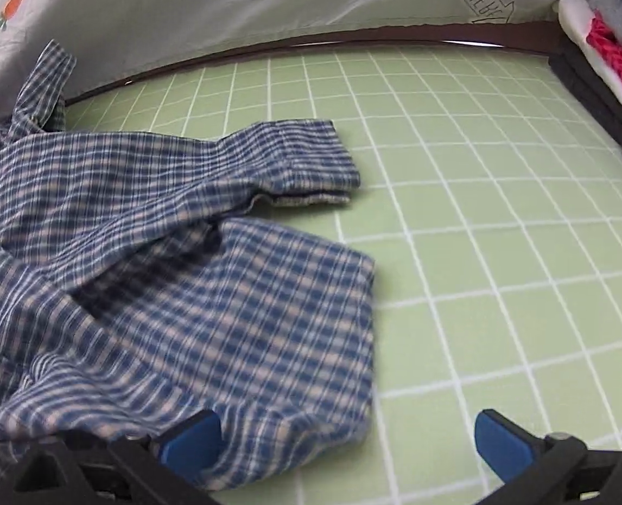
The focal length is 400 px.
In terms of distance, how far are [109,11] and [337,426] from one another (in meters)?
0.48

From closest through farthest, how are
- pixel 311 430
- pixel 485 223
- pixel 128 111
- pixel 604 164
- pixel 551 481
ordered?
1. pixel 551 481
2. pixel 311 430
3. pixel 485 223
4. pixel 604 164
5. pixel 128 111

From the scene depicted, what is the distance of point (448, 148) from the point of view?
28.7cm

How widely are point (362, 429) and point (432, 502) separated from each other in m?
0.04

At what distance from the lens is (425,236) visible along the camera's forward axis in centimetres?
22.8

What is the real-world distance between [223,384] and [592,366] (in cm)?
18.4

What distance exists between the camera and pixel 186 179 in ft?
0.90

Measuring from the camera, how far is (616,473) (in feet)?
0.17

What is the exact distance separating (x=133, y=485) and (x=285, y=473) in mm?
98

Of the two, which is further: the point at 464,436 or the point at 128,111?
the point at 128,111

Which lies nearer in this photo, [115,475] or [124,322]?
[115,475]

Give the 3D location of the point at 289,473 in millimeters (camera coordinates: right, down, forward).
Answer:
(-11, 90, 147)

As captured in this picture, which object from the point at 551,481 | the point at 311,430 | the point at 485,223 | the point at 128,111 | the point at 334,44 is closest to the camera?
the point at 551,481

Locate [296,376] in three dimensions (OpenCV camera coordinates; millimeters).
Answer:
(-7, 54, 171)

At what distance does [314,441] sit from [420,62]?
1.351ft

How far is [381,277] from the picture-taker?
0.21m

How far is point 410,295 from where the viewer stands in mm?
201

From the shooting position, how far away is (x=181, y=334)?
0.18 m

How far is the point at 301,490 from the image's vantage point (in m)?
0.14

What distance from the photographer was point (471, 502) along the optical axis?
0.426 feet

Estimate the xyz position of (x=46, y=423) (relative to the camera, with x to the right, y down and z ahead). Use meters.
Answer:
(-0.098, 0.056, 0.113)

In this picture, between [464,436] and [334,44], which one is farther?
[334,44]

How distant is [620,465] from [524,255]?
0.17m
